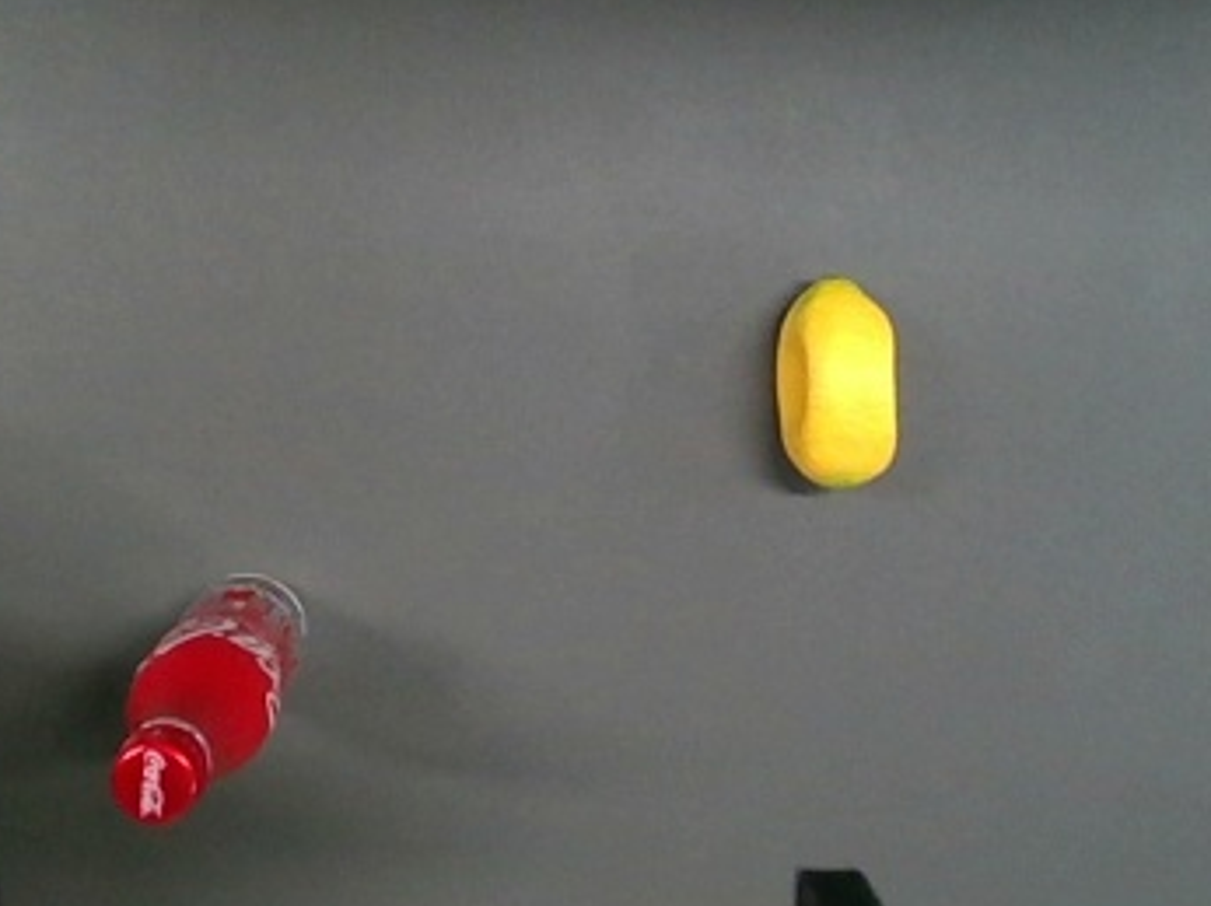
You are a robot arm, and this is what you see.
Question: To slide the yellow fruit at (838, 337) away from the red bottle at (208, 687), which way should I push it, right or left, from the camera's view?
a) right
b) left
Answer: a

Question: Would turning the camera right reduce the error in centring the yellow fruit at (838, 337)?
a) yes
b) no
Answer: a

Question: Which border of the image, right or left, is farther from the red bottle at (208, 687)?
a) right
b) left
Answer: a

Question: Cropping away the lower part of the picture bit by bit, which of the yellow fruit at (838, 337) or the red bottle at (208, 687) is the last to remain?
a) the yellow fruit
b) the red bottle
Answer: a

